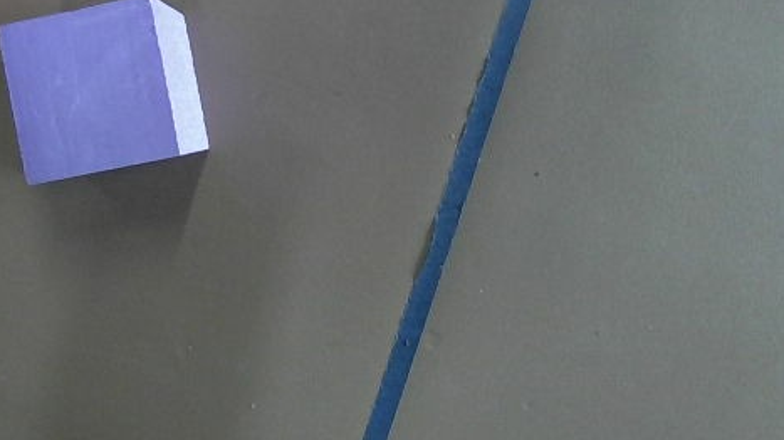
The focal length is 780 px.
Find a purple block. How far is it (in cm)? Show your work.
Position in the image: (101, 78)
Edge pixels: (87, 9), (118, 166)
Size in the image = √((118 - 87)² + (166 - 9)²) = 160 px
Actual size ≈ 5.9 cm
Distance from the camera = focal length · actual size / size in the image = 780 · 5.9 / 160 = 28.8 cm
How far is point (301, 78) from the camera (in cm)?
33.8
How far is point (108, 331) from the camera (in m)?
0.351
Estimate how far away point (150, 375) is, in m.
0.350
